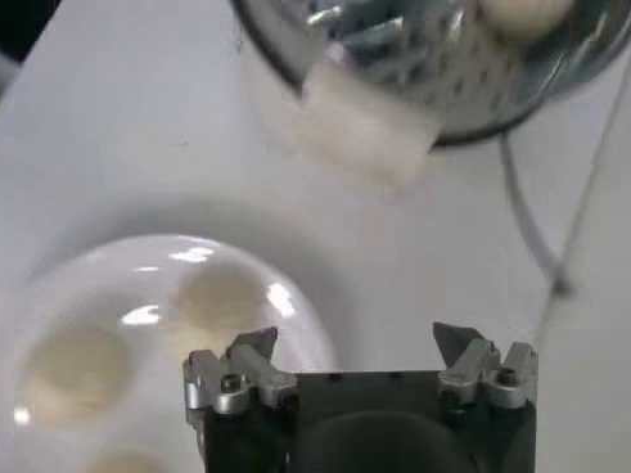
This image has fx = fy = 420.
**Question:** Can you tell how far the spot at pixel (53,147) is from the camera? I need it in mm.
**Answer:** Roughly 412 mm.

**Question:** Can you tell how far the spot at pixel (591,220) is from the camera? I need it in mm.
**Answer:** Roughly 487 mm.

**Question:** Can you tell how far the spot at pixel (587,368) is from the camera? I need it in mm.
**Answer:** Roughly 466 mm.

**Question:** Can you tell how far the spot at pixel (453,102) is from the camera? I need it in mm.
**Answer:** Roughly 311 mm.

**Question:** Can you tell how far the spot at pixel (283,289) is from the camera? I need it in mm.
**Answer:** Roughly 405 mm.

